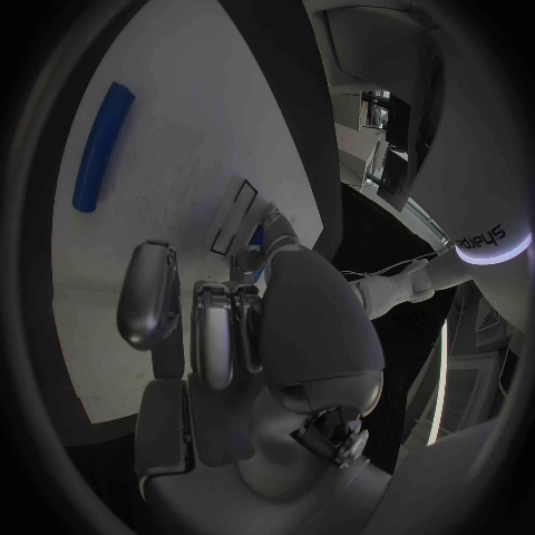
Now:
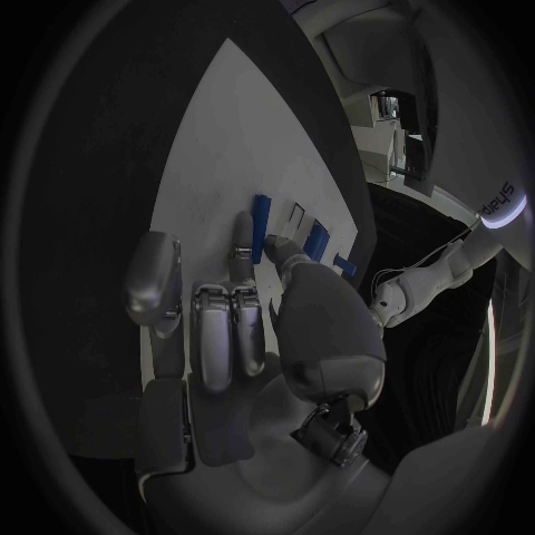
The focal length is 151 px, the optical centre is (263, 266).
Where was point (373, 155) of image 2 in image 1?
[352, 158]
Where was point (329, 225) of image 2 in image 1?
[290, 215]
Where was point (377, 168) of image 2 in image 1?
[353, 171]
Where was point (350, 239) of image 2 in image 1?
[314, 233]
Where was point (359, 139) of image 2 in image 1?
[341, 138]
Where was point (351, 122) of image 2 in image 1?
[336, 118]
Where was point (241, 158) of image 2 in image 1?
[176, 114]
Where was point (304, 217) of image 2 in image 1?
[258, 202]
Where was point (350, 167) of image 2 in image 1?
[325, 159]
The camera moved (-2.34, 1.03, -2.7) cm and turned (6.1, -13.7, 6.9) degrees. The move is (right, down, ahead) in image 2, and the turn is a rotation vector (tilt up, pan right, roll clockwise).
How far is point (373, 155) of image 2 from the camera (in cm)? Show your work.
Same point in image 1: (352, 158)
Lens distortion: too large to triangulate
Depth ≈ 97.2 cm
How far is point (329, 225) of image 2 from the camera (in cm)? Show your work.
Same point in image 1: (290, 215)
Lens distortion: too large to triangulate
Depth ≈ 22.3 cm
